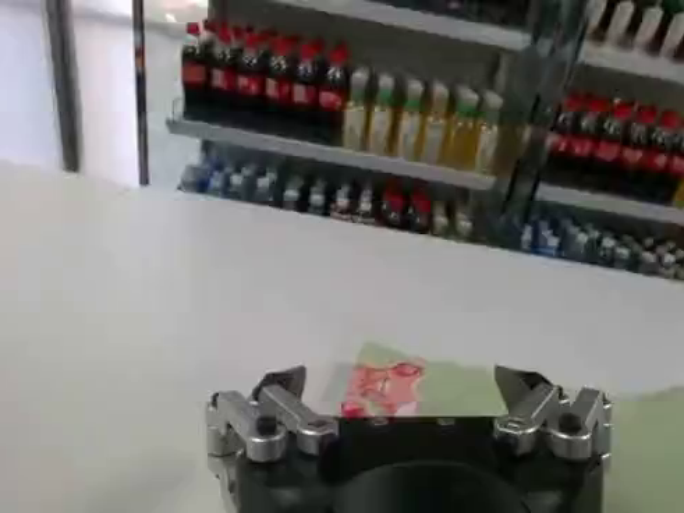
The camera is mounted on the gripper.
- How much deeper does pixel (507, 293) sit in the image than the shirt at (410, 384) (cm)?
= 14.8
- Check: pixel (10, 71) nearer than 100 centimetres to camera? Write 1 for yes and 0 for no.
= 0
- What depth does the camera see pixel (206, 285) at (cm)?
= 40.0
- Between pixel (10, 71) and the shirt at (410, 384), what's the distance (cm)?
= 215.7
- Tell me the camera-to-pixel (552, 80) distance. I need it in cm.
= 103.7
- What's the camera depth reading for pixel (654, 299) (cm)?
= 50.9
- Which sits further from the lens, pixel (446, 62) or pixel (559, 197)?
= pixel (446, 62)
